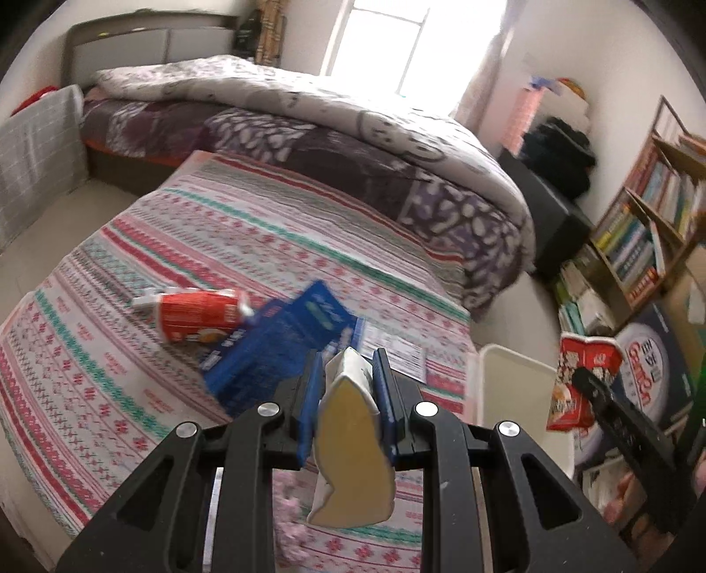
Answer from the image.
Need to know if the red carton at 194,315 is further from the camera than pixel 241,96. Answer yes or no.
no
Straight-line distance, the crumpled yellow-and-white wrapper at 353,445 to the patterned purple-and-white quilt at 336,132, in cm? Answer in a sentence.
The distance from the crumpled yellow-and-white wrapper at 353,445 to the patterned purple-and-white quilt at 336,132 is 62.2 centimetres.
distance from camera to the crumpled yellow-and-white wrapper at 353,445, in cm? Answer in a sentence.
The distance from the camera to the crumpled yellow-and-white wrapper at 353,445 comes out to 7.7 centimetres.
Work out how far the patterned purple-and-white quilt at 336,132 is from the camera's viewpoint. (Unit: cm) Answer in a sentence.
The patterned purple-and-white quilt at 336,132 is at a depth of 54.3 centimetres.
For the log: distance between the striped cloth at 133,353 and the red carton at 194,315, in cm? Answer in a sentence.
Measured point to point, the striped cloth at 133,353 and the red carton at 194,315 are 9.8 centimetres apart.
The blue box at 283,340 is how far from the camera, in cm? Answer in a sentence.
The z-distance from the camera to the blue box at 283,340 is 22.9 centimetres.
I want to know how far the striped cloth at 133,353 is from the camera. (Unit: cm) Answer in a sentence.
The z-distance from the camera to the striped cloth at 133,353 is 22.0 centimetres.
